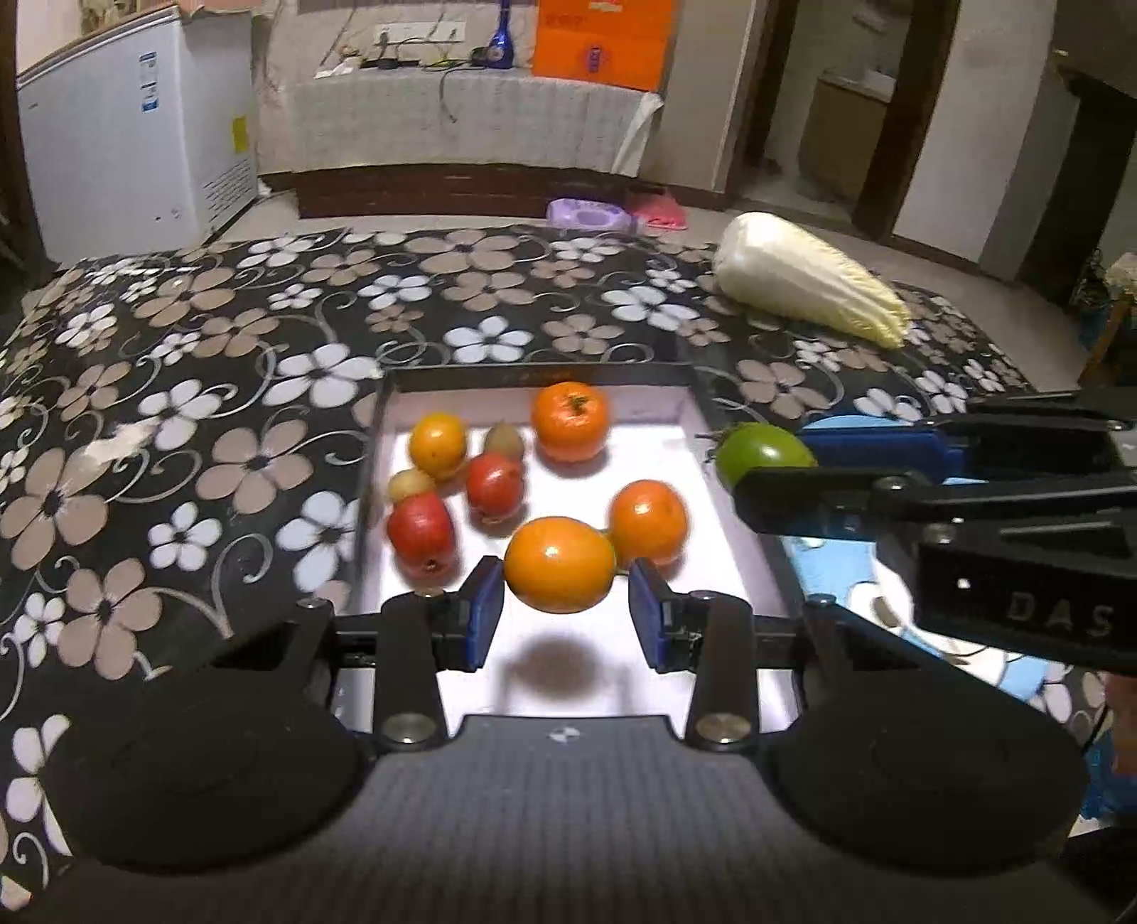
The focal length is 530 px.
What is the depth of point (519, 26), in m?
1.46
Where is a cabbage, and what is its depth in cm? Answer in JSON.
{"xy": [806, 290], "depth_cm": 41.6}
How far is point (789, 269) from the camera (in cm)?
40.8
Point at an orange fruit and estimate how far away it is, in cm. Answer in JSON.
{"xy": [559, 563], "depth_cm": 14.8}
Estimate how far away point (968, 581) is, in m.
0.07
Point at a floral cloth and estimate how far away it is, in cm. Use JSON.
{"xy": [213, 399], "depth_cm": 29.4}
